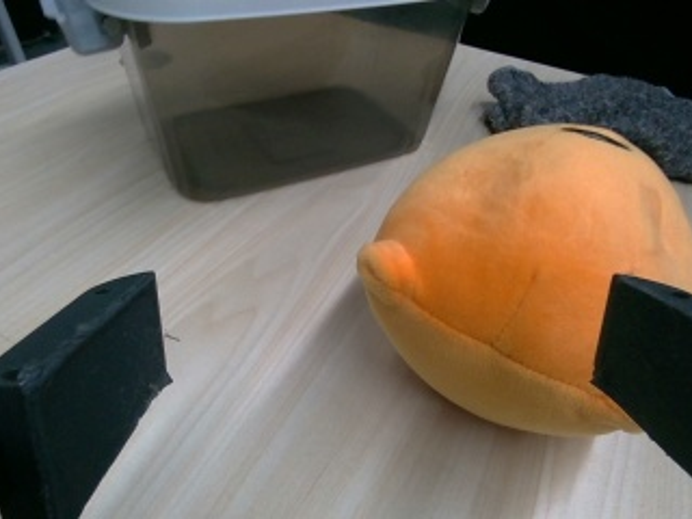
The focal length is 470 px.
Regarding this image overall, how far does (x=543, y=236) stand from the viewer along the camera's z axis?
0.150 metres

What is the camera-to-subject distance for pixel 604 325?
9.6 centimetres

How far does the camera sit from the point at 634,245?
0.501ft

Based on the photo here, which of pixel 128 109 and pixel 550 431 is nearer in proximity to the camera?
pixel 550 431

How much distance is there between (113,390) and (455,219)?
0.407 ft

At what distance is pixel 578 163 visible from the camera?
0.166 m

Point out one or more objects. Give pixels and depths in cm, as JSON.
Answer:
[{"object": "smoky box", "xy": [280, 107], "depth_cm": 27.6}]

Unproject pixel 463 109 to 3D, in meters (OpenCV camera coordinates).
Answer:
(0.107, -0.136, 0.426)

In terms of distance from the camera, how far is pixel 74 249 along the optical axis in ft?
0.865

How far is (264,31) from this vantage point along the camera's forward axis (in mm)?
238

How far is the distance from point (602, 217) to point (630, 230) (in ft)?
0.035

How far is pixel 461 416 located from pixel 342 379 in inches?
2.17

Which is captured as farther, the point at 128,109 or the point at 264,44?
the point at 128,109

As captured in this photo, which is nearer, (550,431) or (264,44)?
(550,431)

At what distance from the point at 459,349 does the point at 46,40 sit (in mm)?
2485

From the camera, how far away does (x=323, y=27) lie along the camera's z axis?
25.0 centimetres

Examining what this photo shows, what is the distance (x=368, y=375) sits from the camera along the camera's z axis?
22.0 centimetres

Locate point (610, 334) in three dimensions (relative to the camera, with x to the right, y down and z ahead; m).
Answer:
(0.053, 0.015, 0.094)
